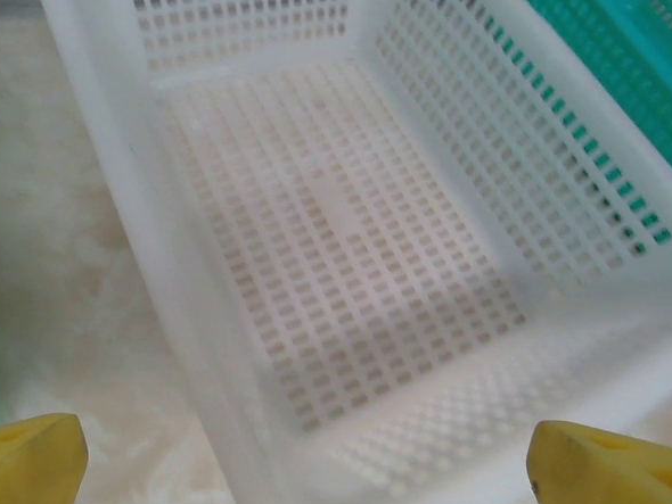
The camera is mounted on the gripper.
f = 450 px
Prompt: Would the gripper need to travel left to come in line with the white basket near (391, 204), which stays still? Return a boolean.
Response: False

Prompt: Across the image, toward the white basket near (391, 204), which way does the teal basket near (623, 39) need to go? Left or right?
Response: left

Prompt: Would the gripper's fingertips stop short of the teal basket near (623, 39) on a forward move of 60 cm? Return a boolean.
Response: False

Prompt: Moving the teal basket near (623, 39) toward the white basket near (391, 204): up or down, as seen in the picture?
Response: down

